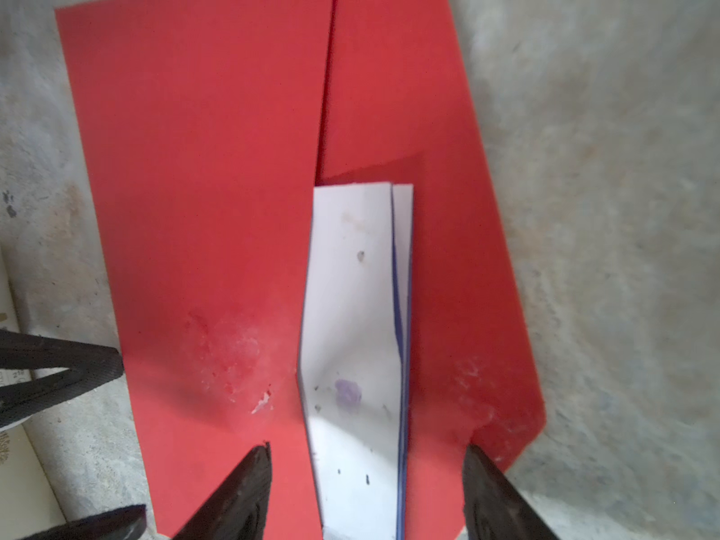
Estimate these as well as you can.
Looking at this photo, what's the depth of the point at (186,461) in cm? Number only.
13.4
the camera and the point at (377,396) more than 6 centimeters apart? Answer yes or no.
Yes.
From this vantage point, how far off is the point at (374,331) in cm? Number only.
9.1
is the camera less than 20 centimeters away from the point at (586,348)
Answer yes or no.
Yes.
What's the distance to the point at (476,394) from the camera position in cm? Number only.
8.7
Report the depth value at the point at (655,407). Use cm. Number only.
7.6
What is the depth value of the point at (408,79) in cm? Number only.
7.9
